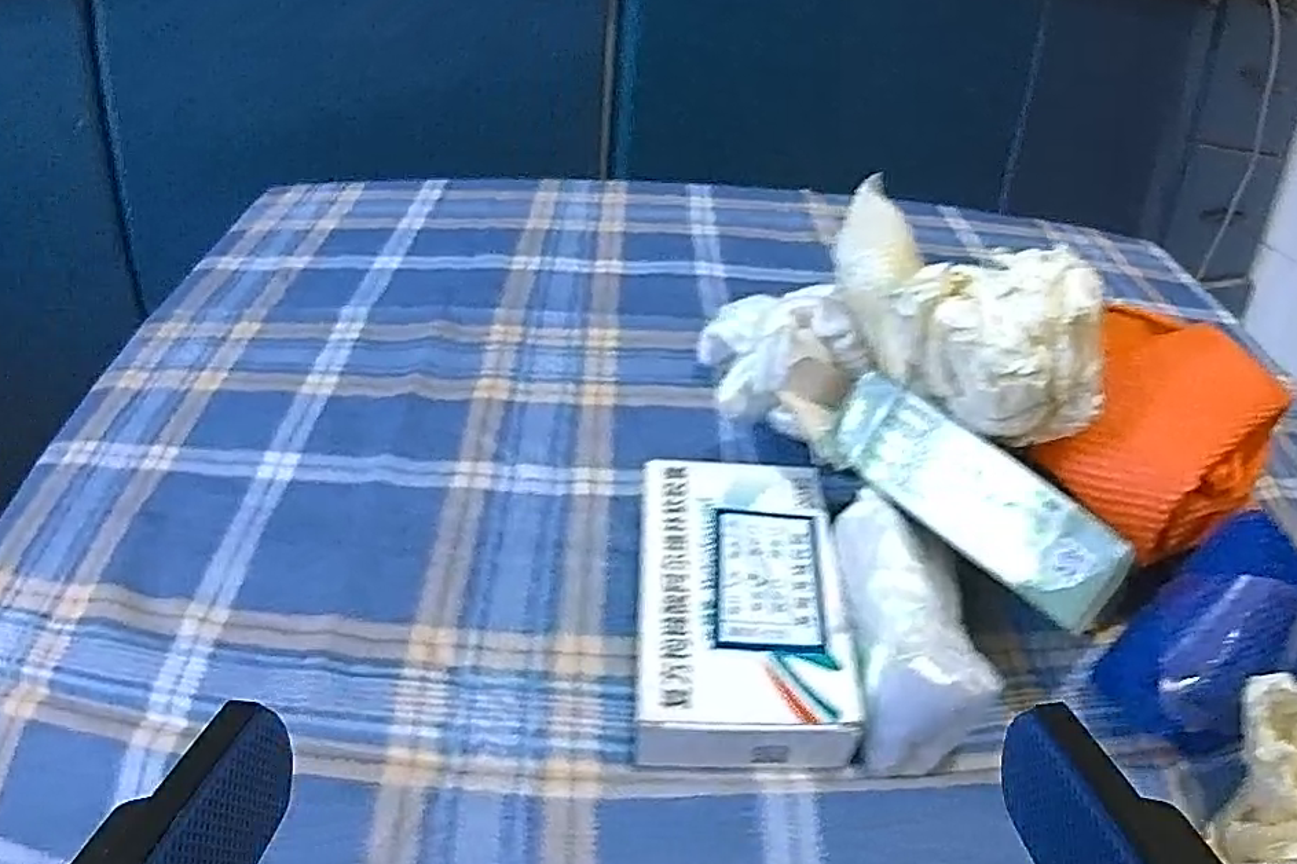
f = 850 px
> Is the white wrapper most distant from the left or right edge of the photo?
left
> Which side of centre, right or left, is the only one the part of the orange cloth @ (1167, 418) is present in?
right
